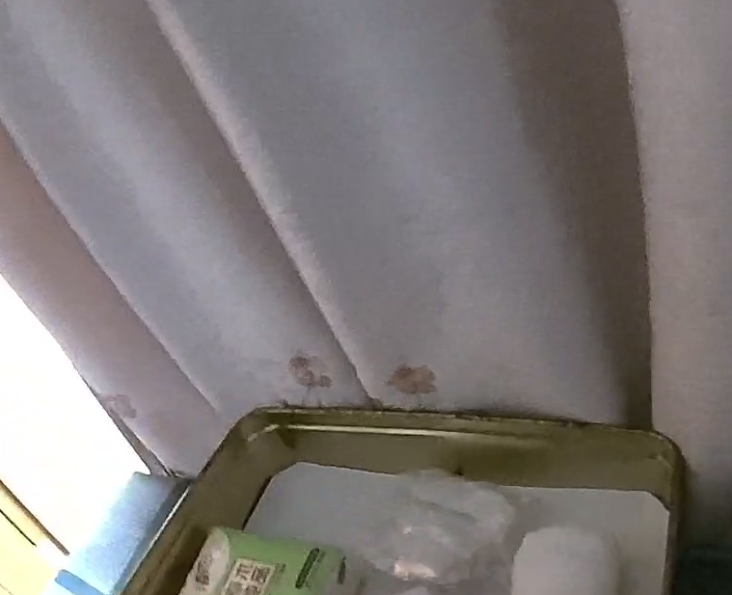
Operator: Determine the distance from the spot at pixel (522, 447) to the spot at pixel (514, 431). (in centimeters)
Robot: approx. 0.8 centimeters
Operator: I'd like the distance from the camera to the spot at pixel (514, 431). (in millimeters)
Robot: approx. 212 millimeters
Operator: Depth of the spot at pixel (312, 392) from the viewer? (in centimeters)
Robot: approx. 24.8 centimeters
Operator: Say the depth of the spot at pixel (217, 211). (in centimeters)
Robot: approx. 19.4 centimeters
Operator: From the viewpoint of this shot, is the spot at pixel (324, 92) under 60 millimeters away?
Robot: no
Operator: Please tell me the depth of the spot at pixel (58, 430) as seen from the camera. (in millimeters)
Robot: approx. 1121 millimeters
